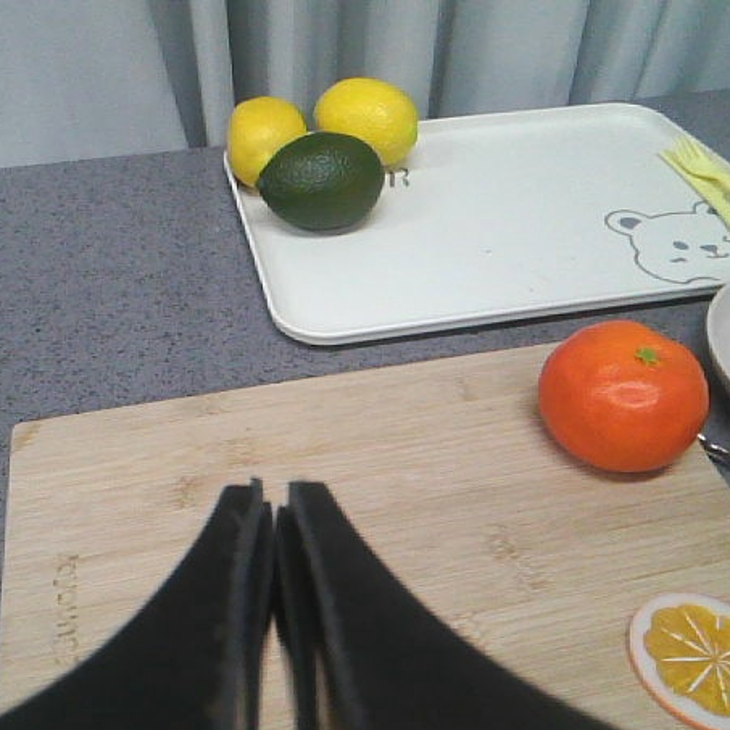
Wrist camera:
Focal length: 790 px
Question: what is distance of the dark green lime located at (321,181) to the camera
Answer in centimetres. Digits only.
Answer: 51.3

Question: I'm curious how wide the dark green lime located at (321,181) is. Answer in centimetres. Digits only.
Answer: 8.3

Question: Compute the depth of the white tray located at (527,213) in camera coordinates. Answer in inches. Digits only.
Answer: 22.5

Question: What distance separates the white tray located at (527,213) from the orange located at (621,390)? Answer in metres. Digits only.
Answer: 0.253

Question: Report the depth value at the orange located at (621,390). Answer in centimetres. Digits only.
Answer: 34.8

